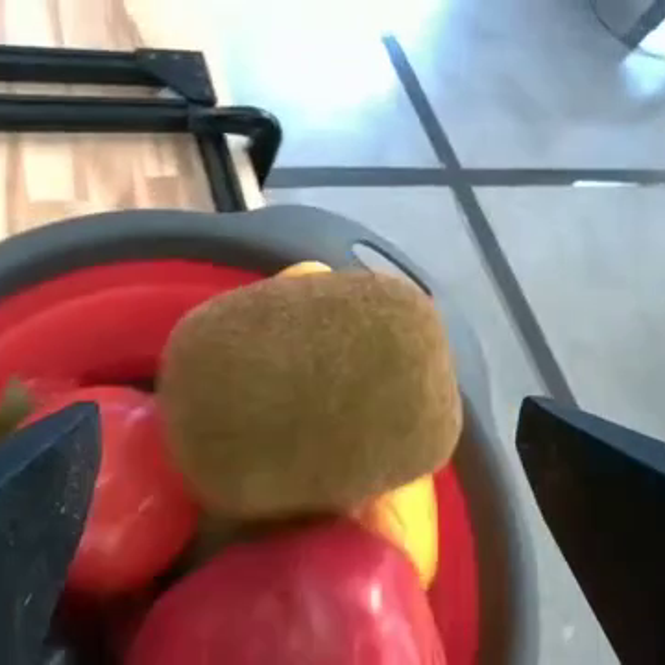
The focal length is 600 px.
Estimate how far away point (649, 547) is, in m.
0.076
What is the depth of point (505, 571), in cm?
17.9
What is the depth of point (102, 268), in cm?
19.7
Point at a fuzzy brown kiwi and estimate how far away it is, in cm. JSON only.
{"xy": [311, 398], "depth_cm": 13.4}
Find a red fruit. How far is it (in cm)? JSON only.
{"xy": [305, 597], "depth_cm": 12.1}
